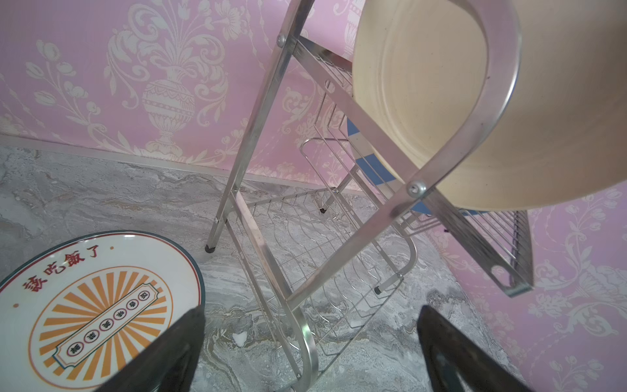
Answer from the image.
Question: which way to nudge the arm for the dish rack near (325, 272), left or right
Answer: Right

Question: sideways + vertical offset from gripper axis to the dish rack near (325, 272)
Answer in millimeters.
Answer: Right by 12mm, then down by 54mm

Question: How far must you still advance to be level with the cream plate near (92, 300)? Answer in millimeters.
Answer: Around 119mm

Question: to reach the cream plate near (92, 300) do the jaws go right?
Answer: No

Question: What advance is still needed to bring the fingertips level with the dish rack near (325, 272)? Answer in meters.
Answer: Around 0.076m

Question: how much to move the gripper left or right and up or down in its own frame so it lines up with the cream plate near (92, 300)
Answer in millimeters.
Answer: Left by 264mm, then down by 140mm

